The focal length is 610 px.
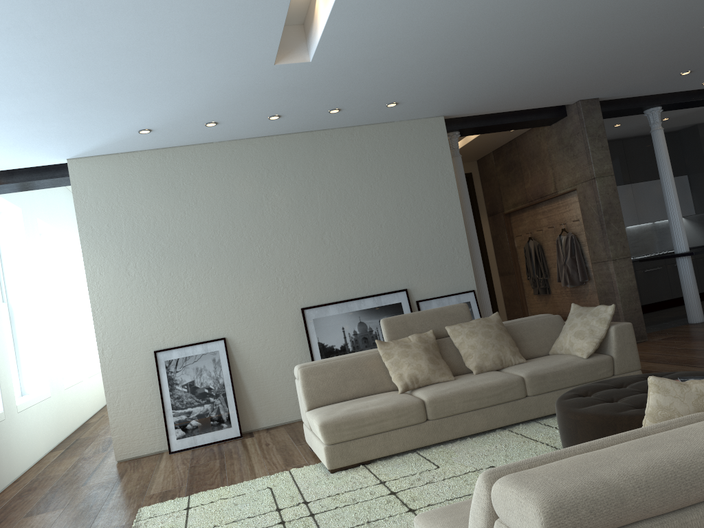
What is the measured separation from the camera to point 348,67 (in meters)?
4.93

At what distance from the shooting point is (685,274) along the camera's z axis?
26.3 feet

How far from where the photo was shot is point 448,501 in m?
3.25

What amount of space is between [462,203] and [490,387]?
11.1 feet

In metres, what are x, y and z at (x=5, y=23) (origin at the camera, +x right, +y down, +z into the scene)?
(-1.90, -1.32, 3.34)

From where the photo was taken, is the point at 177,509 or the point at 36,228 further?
the point at 36,228

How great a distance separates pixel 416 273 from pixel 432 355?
1.99 metres

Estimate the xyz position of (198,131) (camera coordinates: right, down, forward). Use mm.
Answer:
(-1483, -1278, 5886)

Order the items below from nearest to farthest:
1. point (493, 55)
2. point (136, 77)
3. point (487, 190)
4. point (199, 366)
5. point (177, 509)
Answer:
1. point (177, 509)
2. point (136, 77)
3. point (493, 55)
4. point (199, 366)
5. point (487, 190)

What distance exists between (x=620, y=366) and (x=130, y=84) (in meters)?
4.26

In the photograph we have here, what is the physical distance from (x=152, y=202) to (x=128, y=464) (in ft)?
8.31

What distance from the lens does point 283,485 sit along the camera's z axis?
4.07 meters

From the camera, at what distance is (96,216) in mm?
6012

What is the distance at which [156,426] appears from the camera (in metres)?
5.97

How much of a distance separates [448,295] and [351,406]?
2651 mm

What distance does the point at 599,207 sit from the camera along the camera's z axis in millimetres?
7351

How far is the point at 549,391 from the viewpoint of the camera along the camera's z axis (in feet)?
14.9

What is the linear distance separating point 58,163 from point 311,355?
3.18 m

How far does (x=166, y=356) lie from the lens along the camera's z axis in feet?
19.8

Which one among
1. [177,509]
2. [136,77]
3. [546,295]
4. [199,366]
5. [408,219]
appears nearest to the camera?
[177,509]

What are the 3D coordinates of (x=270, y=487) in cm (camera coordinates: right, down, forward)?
(-55, 149, 408)

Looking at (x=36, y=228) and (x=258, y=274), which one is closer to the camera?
(x=258, y=274)

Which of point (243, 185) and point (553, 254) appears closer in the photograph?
point (243, 185)
